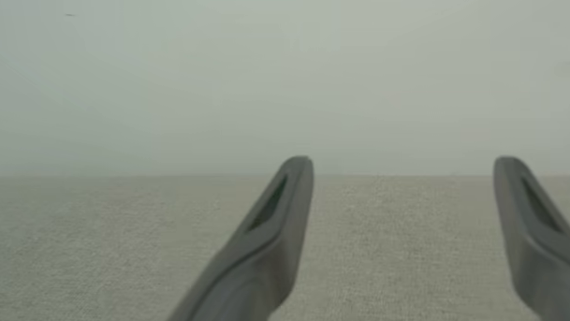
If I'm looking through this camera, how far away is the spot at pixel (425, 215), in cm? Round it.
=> 38
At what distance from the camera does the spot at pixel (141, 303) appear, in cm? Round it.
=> 35
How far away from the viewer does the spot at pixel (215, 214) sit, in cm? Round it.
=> 45
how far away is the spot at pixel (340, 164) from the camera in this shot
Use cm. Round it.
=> 66
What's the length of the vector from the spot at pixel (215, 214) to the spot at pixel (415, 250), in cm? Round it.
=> 19
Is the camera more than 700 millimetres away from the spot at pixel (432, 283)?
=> Nope
